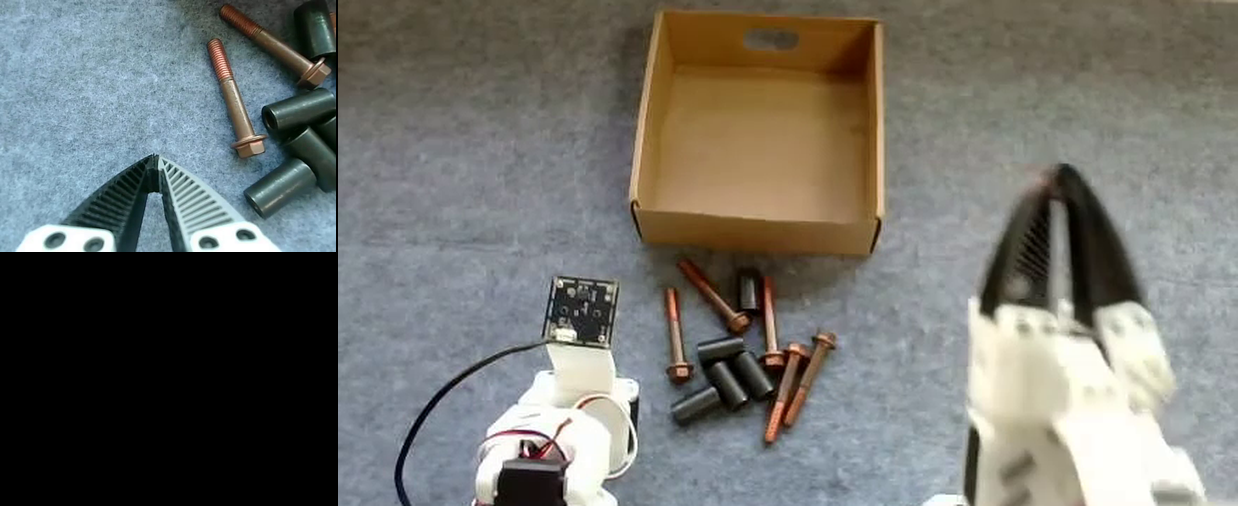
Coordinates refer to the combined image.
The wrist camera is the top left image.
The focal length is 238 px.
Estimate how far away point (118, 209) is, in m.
0.09
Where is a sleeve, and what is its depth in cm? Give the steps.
Pixel: (280, 187)
Edge pixels: (252, 207), (309, 167)
Span in pixels = sqrt((309 - 252)**2 + (207 - 167)**2) = 70 px
Actual span ~ 3.3 cm
Depth = focal length * actual span / span in pixels = 238 * 3.3 / 70 = 11.2 cm
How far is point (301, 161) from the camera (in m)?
0.12
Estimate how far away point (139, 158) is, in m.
0.13
